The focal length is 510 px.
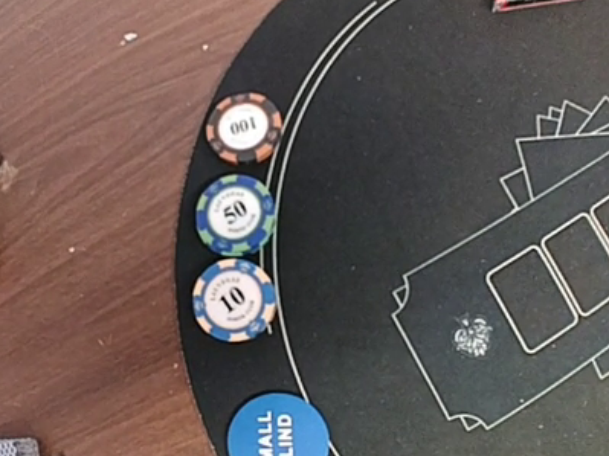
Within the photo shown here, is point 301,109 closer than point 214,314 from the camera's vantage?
No

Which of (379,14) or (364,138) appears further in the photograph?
(379,14)

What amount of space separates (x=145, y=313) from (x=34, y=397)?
0.09 meters

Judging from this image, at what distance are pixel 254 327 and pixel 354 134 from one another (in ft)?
0.37

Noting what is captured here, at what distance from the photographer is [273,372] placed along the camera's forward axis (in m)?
0.24

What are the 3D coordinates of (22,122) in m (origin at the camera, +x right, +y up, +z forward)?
(-0.185, 0.070, 0.298)

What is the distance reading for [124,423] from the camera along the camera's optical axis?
0.799ft

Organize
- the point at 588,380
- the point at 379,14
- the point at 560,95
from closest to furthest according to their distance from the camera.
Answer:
the point at 588,380 → the point at 560,95 → the point at 379,14

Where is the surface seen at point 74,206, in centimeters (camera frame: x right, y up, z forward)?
(-13.4, 1.3, 27.8)

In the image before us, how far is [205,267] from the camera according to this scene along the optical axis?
0.847 feet

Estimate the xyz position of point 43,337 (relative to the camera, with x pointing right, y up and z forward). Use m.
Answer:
(-0.147, -0.062, 0.259)

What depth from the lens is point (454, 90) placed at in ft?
0.89

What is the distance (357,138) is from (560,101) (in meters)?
0.12

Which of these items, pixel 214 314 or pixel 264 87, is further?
pixel 264 87

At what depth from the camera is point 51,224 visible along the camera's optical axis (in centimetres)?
27.6

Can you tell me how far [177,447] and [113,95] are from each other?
0.21 metres

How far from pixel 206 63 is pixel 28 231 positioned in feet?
0.48

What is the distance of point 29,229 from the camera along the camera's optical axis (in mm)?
277

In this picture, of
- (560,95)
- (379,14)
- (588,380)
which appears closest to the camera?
(588,380)

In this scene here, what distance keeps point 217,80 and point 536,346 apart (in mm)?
227

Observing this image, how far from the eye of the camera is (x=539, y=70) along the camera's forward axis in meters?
0.27

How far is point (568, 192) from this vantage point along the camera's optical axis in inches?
9.82

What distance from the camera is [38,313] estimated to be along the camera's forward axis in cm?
26.3
